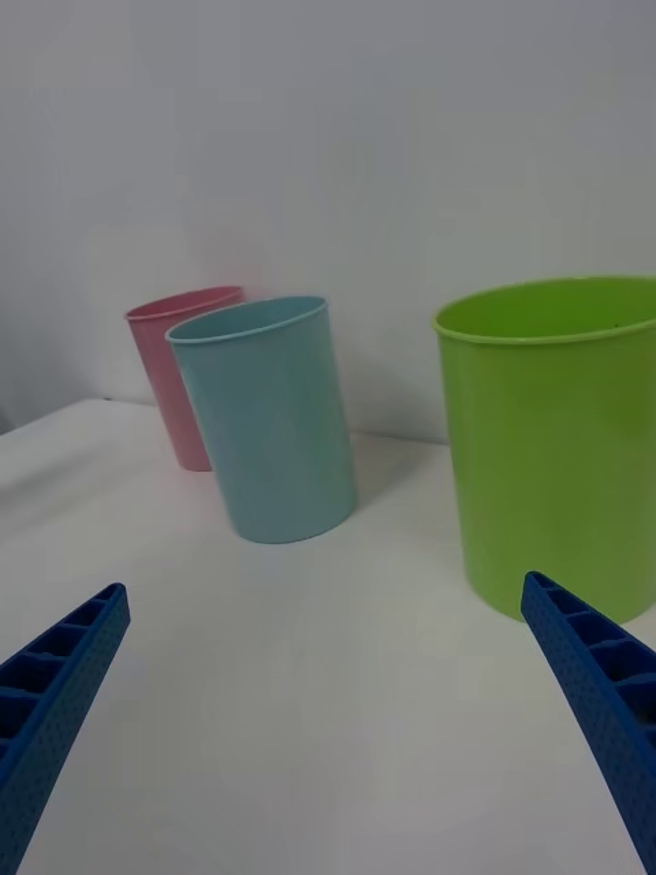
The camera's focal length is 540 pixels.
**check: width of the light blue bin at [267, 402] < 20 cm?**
Yep.

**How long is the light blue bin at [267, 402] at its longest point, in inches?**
10.3 in.

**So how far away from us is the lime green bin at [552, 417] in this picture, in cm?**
30.7 cm.

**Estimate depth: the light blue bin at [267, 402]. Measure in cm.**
46.9 cm.

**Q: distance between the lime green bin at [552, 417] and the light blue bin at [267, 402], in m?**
0.243 m.

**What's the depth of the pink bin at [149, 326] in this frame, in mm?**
640 mm.

